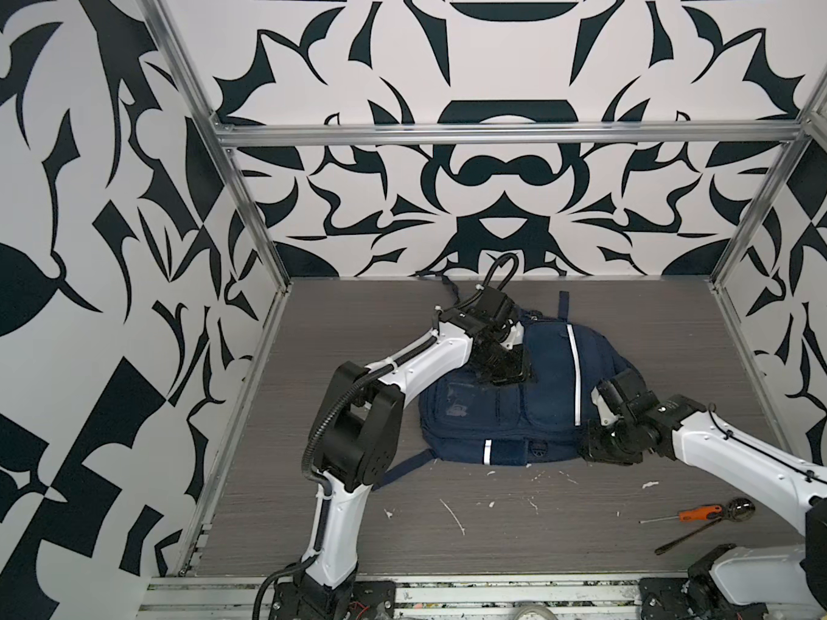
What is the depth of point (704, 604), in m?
0.66
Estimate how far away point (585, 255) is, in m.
1.25
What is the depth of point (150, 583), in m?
0.78
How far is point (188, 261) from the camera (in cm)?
90.0
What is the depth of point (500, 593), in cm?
77.4
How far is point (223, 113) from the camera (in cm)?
94.1
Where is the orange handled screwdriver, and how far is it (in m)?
(694, 515), 0.844 m
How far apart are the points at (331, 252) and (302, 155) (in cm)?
27.5
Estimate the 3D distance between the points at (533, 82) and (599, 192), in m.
0.31
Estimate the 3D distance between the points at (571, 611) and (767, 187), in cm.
97.6
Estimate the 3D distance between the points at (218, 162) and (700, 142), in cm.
104.1
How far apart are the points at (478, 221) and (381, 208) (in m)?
0.24
